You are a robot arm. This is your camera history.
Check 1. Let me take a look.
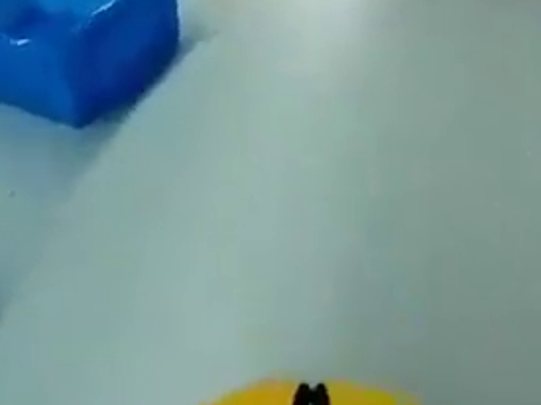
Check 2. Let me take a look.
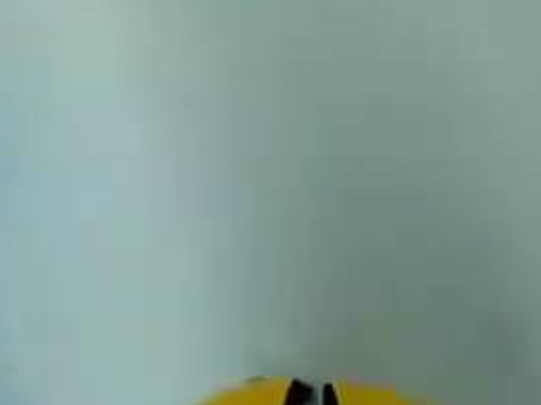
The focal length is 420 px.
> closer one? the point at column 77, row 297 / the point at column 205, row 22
point at column 77, row 297
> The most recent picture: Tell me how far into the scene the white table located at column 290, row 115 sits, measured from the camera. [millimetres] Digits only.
147
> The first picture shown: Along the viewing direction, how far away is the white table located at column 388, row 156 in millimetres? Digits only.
202
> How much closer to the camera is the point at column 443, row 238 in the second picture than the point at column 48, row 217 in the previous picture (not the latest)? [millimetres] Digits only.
38
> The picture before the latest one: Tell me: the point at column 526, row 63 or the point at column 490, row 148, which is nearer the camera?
point at column 490, row 148
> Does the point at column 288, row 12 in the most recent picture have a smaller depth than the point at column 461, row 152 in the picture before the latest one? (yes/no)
yes
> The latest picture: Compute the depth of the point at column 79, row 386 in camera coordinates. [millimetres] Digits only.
127
